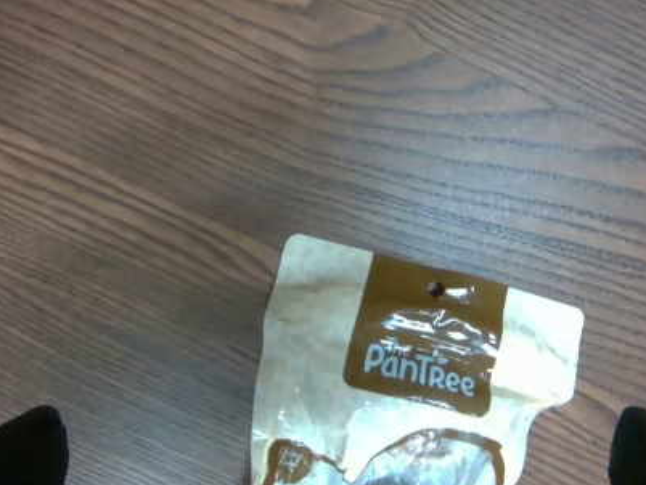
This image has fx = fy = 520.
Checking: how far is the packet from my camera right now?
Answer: 0.248 m
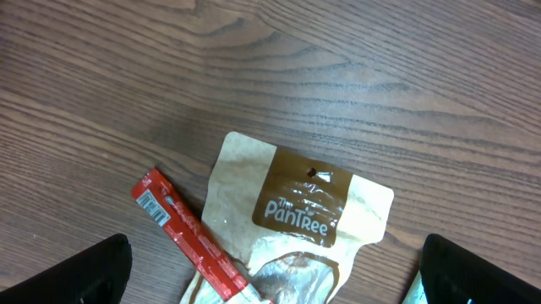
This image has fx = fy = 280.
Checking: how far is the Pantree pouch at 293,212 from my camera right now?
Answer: 0.220 m
